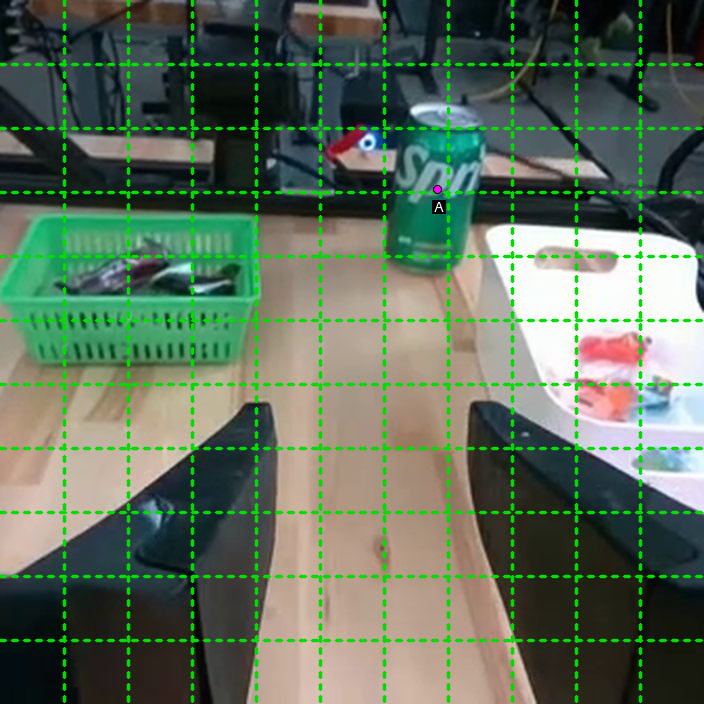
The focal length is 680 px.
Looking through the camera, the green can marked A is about 50.0 cm away.
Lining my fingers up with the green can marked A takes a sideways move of 7.3 cm to the right.
